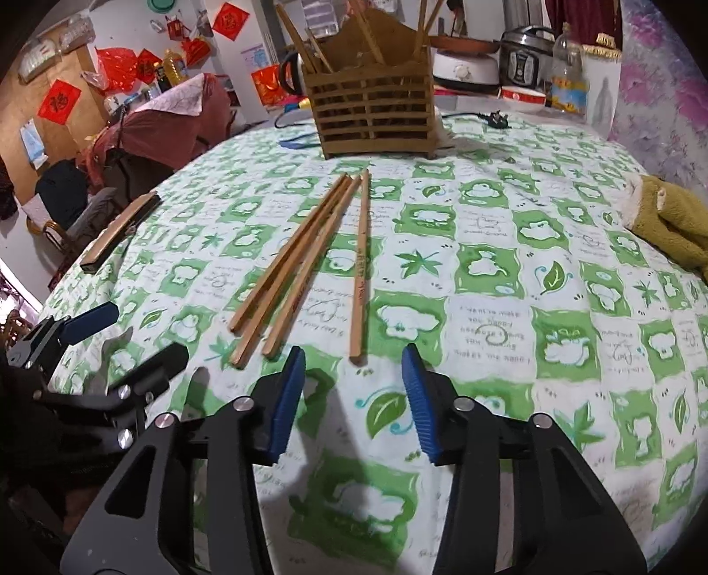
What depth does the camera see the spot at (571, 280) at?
5.2 inches
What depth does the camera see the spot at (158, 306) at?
7.1 inches
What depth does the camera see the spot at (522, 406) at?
3.8 inches
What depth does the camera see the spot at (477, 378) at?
4.4 inches
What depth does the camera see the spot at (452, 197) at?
8.5 inches
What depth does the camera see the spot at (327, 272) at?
7.0 inches
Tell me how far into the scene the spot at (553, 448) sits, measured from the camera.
2.0 inches
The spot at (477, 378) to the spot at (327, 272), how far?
4.4 inches
